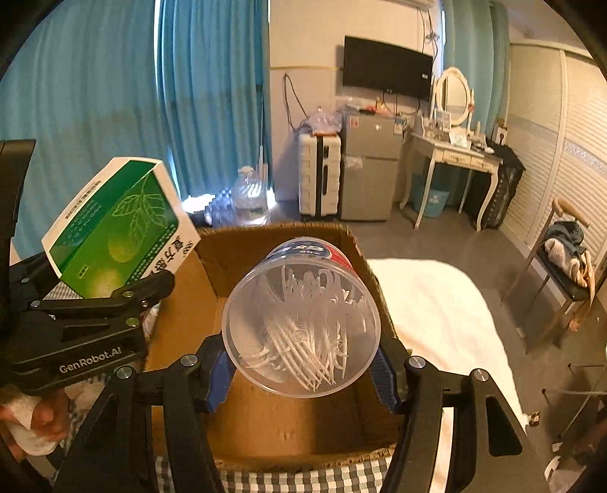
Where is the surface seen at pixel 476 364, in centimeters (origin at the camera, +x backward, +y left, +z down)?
(-27.9, -28.7, 18.2)

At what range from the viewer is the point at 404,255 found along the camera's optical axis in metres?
1.444

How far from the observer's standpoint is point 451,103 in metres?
1.328

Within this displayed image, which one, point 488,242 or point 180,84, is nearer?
point 180,84

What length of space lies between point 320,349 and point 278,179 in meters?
1.944

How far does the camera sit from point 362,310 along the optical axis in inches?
3.30

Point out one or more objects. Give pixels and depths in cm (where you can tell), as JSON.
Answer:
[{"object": "open cardboard box", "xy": [274, 414], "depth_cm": 24.8}, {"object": "checked cloth", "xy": [274, 478]}]

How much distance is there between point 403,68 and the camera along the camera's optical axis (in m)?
1.224

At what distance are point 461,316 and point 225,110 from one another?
6.522ft

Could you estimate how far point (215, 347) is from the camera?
8.3cm

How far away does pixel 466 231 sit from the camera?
1679mm

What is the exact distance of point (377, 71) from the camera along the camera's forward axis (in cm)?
126.6

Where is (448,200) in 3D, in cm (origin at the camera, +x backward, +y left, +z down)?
(-192.5, -140.5, -53.3)

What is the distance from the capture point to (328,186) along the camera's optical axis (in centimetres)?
153.5

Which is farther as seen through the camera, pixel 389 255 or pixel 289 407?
pixel 389 255

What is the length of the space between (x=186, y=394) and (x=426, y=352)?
0.359 meters

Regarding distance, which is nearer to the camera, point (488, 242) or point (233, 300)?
point (233, 300)

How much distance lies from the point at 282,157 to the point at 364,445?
189.6 centimetres
